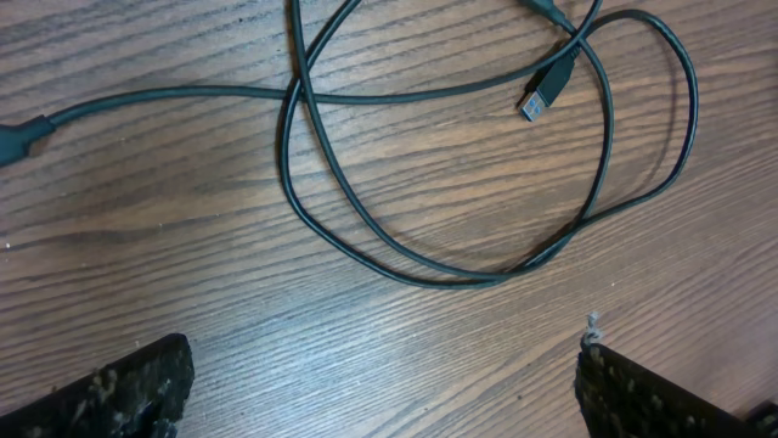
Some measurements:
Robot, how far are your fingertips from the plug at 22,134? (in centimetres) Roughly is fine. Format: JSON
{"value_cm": 16}
